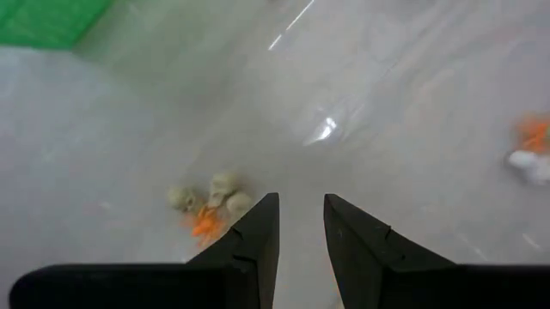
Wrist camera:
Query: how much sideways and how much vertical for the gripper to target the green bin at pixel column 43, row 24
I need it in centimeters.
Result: Left 13 cm, then up 7 cm
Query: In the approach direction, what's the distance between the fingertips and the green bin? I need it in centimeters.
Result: Roughly 6 cm
